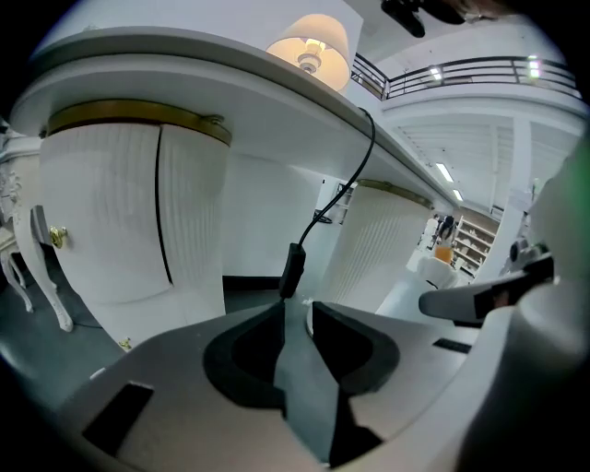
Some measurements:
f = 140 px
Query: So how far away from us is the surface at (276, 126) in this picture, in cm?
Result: 16 centimeters
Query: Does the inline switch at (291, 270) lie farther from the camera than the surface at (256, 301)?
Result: no
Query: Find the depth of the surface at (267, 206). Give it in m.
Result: 0.65 meters
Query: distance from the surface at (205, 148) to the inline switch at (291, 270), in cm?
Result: 21 centimeters
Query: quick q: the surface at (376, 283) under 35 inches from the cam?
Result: yes
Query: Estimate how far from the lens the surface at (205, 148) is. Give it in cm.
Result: 17 centimeters
